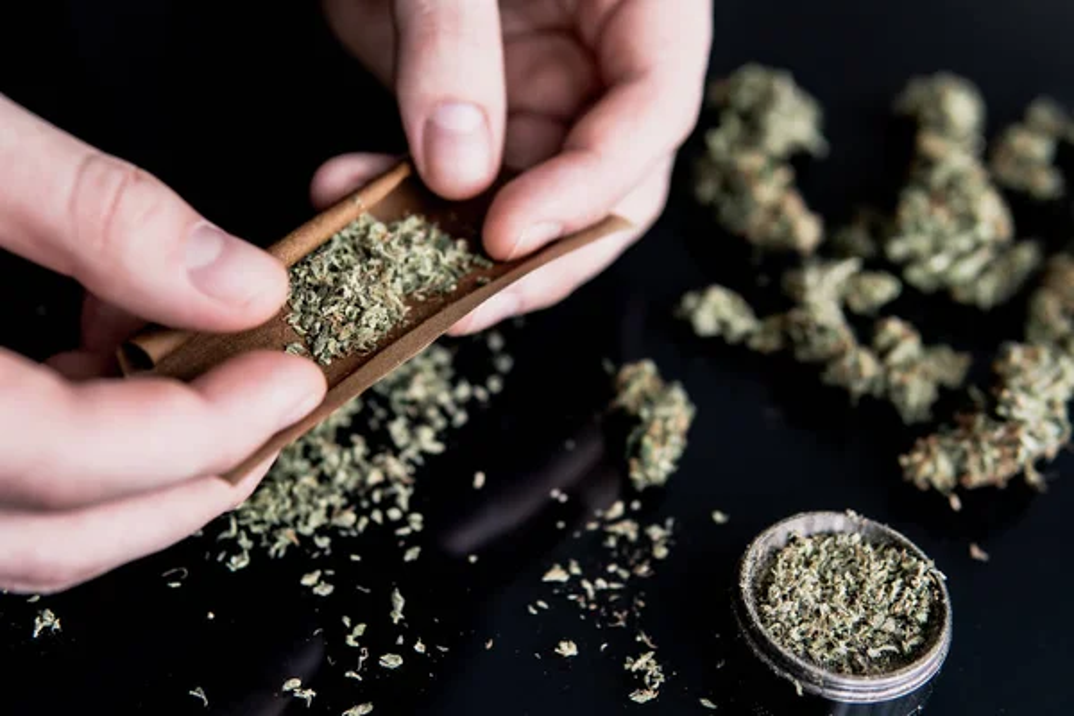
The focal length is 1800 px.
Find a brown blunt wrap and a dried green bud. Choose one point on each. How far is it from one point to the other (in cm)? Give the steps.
Brown blunt wrap: at (394, 346), depth ~ 31.5 cm
Dried green bud: at (652, 423), depth ~ 35.5 cm
Difference in the image plane ~ 5.0 cm
Depth difference = 35.5 - 31.5 = 4.0 cm
Total distance = sqrt(difference in the image plane**2 + depth difference**2) = sqrt(5.0**2 + 4.0**2) = 6.4 cm
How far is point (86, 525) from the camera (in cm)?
29.3
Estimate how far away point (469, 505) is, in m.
0.346
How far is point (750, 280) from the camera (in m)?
0.399
